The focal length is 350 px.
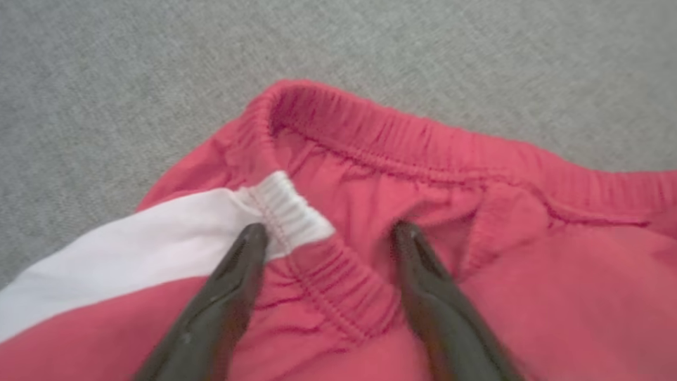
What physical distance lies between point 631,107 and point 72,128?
196 millimetres

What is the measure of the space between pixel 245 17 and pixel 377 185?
0.252 ft

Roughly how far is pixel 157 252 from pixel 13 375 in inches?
1.62

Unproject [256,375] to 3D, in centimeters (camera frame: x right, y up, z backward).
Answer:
(-2.1, -4.6, -8.4)

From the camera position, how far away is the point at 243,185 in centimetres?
10.1

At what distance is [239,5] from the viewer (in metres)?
0.12

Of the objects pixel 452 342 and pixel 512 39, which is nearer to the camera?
pixel 452 342

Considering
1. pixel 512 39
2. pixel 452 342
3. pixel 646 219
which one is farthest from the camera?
pixel 512 39

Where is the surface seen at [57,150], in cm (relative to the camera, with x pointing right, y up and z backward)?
(-9.2, 1.3, -10.9)

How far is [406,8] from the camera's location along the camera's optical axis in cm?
13.0

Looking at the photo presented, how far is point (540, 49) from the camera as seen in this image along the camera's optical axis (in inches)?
5.17

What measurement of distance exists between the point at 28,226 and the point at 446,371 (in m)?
0.13

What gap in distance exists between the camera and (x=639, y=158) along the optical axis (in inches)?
4.83

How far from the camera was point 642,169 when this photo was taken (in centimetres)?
12.1

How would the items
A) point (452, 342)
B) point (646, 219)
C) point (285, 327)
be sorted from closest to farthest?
point (452, 342) → point (285, 327) → point (646, 219)

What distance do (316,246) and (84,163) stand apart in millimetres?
82

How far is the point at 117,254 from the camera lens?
0.09 metres

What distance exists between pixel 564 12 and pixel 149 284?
0.17m

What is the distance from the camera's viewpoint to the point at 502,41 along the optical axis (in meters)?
0.13

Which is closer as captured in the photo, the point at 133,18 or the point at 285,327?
the point at 285,327

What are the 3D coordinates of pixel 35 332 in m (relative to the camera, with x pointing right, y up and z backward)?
(-0.074, -0.035, -0.078)

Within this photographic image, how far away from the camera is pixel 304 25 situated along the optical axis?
0.408 ft

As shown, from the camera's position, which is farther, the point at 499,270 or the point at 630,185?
the point at 630,185
